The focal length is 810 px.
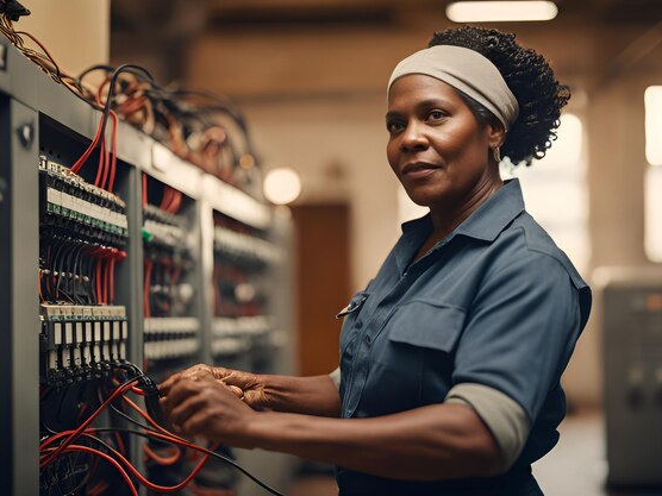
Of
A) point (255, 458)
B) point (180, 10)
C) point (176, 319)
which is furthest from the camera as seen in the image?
point (180, 10)

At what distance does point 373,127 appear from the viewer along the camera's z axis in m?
8.24

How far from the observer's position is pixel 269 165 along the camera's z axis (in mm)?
8148

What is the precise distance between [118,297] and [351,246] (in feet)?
20.4

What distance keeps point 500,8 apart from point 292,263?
102 inches

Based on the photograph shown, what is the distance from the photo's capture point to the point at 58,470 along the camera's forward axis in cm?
180

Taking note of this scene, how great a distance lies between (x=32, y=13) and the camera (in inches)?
87.9

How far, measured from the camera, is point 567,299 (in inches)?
50.0

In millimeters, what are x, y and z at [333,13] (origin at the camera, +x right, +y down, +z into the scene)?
(28, -2191, 7543)

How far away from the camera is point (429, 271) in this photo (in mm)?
1440

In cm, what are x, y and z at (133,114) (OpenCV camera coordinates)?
(-62, -42, 253)

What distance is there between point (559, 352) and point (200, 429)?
1.87ft

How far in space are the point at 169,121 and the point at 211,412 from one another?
1.71m

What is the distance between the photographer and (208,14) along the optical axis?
7217 mm

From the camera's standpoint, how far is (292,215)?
8429mm

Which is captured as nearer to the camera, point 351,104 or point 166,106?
point 166,106

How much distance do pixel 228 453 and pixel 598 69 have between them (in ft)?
19.5

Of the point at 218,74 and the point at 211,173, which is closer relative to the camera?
the point at 211,173

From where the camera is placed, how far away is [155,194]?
2.67 m

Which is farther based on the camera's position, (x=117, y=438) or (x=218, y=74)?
(x=218, y=74)

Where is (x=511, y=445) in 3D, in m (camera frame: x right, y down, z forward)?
(0.26, 0.29, 1.18)

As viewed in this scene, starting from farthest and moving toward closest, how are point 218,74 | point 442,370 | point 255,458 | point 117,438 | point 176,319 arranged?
point 218,74
point 255,458
point 176,319
point 117,438
point 442,370

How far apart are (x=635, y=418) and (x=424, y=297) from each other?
3.37m
